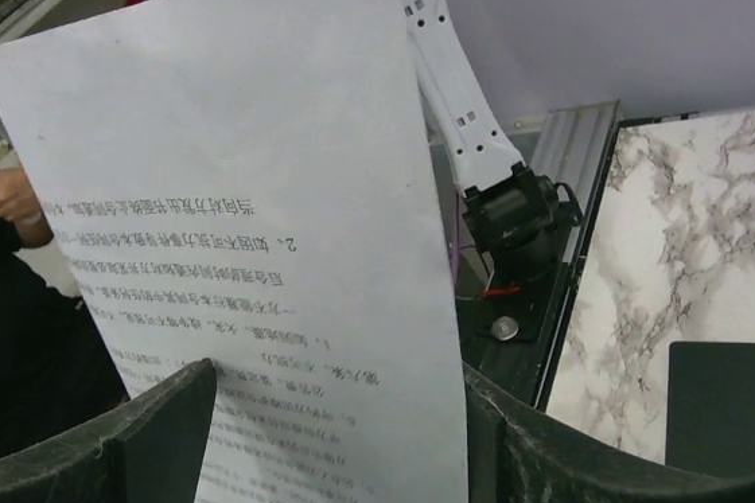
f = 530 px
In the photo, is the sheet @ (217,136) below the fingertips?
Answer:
No.
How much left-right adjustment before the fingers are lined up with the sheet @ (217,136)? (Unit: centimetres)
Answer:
From here, 2.1 cm left.
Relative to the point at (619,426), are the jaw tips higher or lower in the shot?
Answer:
The jaw tips are higher in the shot.
